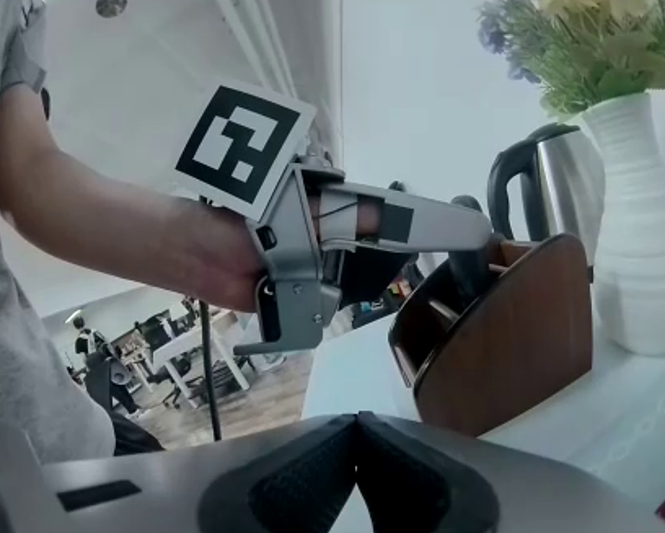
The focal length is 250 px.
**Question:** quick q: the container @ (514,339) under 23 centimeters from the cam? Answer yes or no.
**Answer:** yes

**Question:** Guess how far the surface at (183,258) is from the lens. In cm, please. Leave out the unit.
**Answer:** 13.4

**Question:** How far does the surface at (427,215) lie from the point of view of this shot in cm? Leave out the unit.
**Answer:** 13.2

